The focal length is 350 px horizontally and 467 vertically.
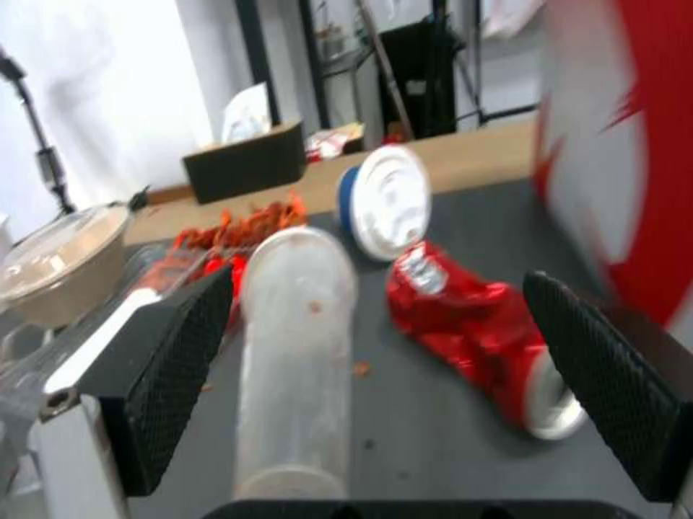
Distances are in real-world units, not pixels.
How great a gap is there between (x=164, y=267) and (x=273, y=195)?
0.262 meters

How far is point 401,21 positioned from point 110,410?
2787 mm

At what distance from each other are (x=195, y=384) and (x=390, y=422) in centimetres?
16.8

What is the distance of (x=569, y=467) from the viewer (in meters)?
0.189

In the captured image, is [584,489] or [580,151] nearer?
[584,489]

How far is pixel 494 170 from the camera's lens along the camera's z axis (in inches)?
19.91

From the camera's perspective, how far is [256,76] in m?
0.870

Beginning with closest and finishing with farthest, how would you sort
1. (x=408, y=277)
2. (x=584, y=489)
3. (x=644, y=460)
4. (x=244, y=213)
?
(x=644, y=460)
(x=584, y=489)
(x=408, y=277)
(x=244, y=213)

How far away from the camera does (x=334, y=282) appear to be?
24.9 cm

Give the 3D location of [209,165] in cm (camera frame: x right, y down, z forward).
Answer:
(-27.6, -14.2, 69.4)

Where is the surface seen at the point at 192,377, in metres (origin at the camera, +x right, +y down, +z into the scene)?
(-0.042, 0.024, 0.094)

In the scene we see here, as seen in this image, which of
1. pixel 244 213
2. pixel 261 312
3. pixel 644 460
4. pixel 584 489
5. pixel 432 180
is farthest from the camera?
pixel 244 213

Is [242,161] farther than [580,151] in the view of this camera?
Yes

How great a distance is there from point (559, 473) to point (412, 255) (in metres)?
0.144

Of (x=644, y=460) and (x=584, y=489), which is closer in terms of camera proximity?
(x=644, y=460)

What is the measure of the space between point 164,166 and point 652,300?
86.3cm

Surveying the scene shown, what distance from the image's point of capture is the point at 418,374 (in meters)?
0.262

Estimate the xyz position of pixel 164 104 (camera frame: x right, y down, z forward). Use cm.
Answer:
(-39.0, -24.8, 73.5)

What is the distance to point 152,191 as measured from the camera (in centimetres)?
82.3

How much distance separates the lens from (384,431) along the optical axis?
23.3 centimetres

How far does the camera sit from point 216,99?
82.7 cm

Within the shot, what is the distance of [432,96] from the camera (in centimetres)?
204.0

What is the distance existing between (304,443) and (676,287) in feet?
0.702
